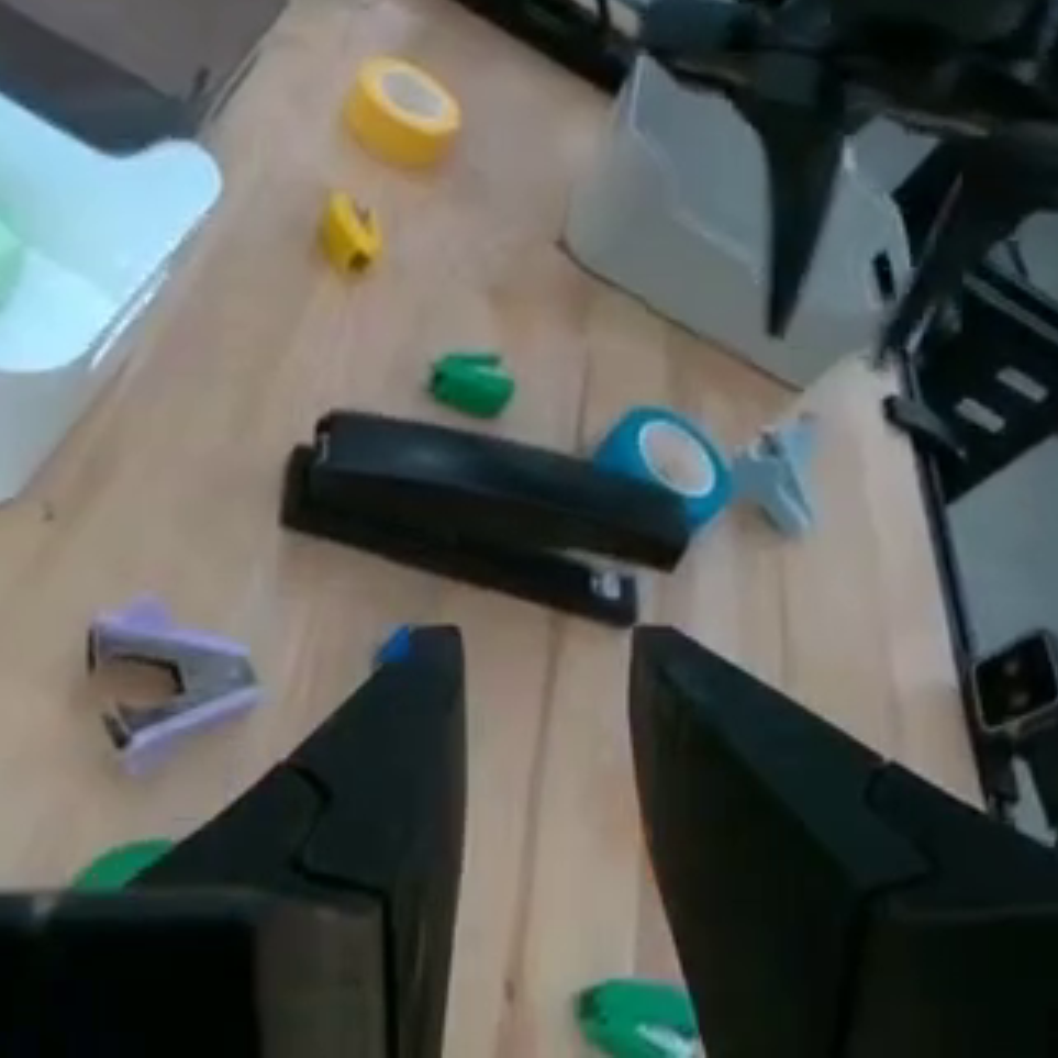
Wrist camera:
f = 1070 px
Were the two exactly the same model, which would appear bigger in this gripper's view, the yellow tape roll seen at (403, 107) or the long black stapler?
the long black stapler
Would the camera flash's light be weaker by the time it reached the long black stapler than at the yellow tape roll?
no
